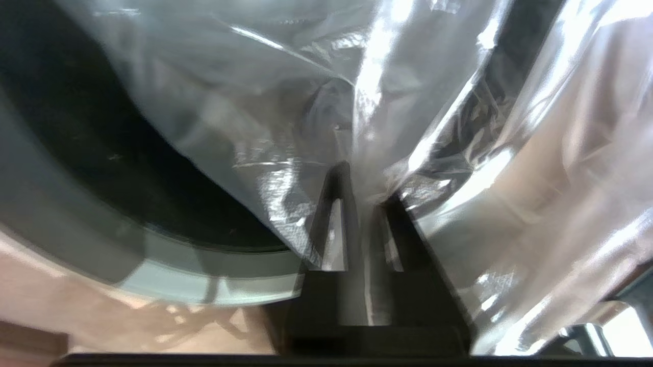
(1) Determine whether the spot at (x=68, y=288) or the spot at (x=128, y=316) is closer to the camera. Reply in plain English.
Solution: Comparing the spot at (x=68, y=288) with the spot at (x=128, y=316), the nearer to the camera is the spot at (x=68, y=288).
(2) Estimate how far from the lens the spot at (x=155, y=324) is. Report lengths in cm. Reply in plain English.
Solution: The estimated depth of the spot at (x=155, y=324) from the camera is 61.3 centimeters.
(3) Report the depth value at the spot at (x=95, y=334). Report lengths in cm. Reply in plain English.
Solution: The depth of the spot at (x=95, y=334) is 54.8 centimeters.
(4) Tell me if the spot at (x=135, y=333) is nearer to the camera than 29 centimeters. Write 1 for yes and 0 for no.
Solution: 0
